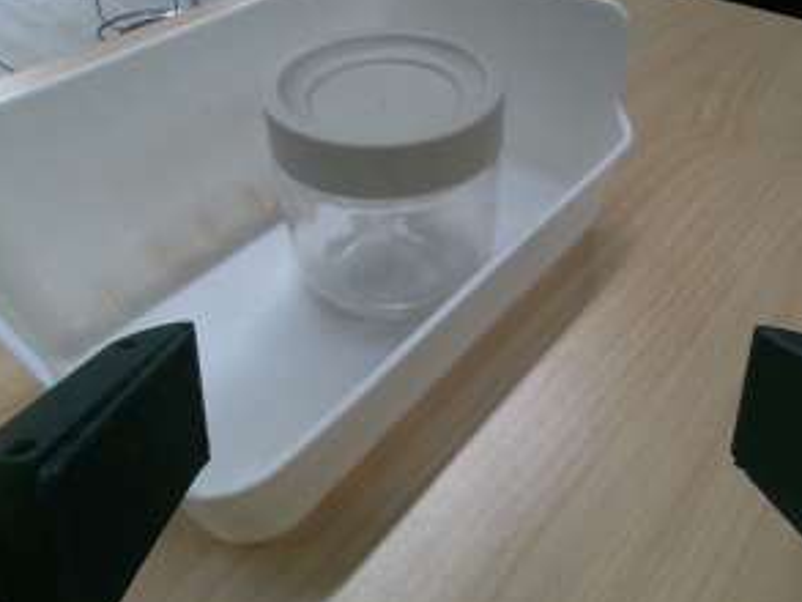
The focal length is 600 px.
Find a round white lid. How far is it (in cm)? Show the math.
Location: (384, 99)
Edges: (266, 116), (499, 116)
Span in the image = 499 − 266 = 233 px
Real span ≈ 7.0 cm
Distance from the camera = focal length × real span / span in the image = 600 × 7.0 / 233 = 18.0 cm
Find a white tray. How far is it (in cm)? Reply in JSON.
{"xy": [78, 201], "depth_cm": 21.6}
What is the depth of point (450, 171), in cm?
17.7
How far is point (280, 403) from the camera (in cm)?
21.9
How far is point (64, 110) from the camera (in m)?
0.201
